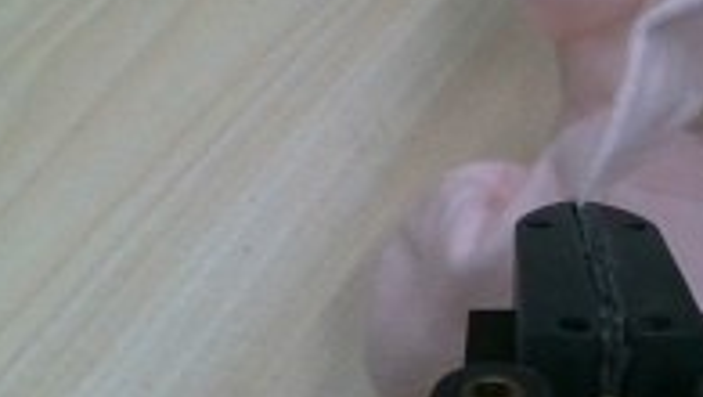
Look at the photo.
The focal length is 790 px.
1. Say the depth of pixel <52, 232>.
0.18 metres
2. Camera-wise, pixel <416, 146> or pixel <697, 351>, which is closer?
Pixel <697, 351>
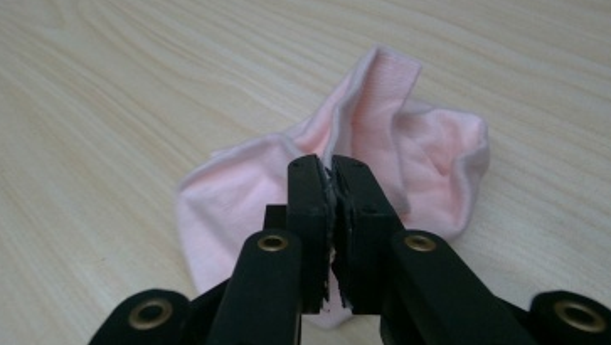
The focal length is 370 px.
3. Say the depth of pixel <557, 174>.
0.15 metres
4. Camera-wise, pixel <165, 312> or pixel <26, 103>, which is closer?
Pixel <165, 312>
